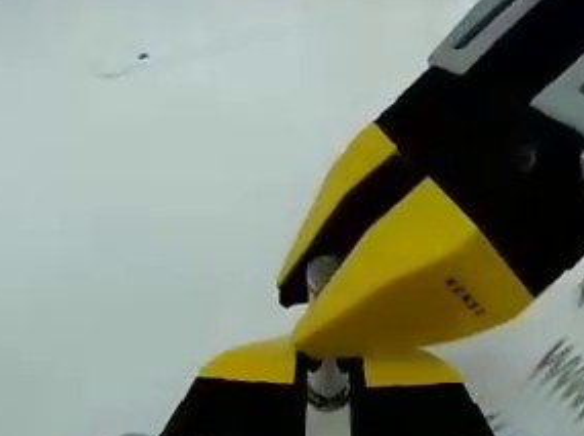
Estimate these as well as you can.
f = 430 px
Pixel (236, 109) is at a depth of 12.1 in.
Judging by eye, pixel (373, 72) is 13.9 in from the camera.
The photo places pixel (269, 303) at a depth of 7.6 in.
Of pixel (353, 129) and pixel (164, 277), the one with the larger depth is pixel (353, 129).
